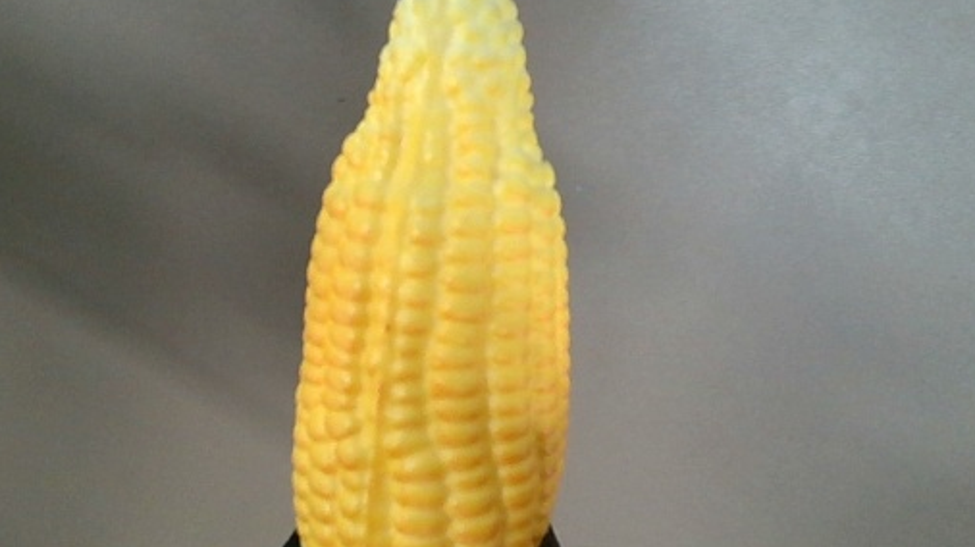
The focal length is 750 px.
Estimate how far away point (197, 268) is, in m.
0.333
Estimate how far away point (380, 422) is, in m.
0.110
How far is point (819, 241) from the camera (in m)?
0.289
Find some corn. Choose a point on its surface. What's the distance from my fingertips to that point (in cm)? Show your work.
Where the fingertips would meet: at (431, 515), depth ≈ 16.4 cm
Corn: at (434, 366), depth ≈ 10.9 cm
Ahead = object depth − fingertip depth = 10.9 − 16.4 = -5.5 cm
Right of the fingertips ≈ 0.4 cm
Down from the fingertips ≈ -4.2 cm
Total distance = √(ahead² + right² + down²) = √((-5.5)² + 0.4² + (-4.2)²) = 6.9 cm
